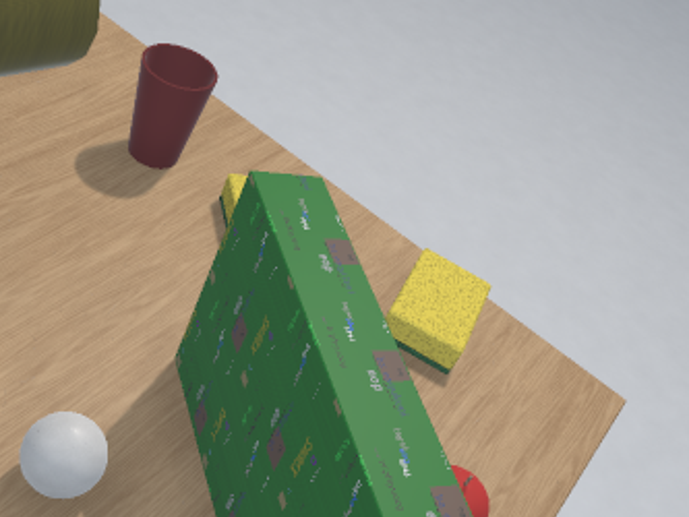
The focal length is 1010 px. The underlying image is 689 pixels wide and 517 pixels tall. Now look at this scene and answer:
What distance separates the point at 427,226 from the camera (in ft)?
7.766

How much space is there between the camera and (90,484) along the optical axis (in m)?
0.648

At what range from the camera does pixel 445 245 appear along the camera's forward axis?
2341mm

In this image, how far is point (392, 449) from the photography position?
0.539 meters

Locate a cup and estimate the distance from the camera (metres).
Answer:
(168, 104), 0.901 metres

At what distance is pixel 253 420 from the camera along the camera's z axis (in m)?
0.650

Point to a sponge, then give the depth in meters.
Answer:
(437, 311), 0.907 meters

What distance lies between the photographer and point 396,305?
89.2 cm

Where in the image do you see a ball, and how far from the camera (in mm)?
[63,455], 631 mm

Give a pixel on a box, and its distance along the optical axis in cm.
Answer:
(319,462), 56.6 cm
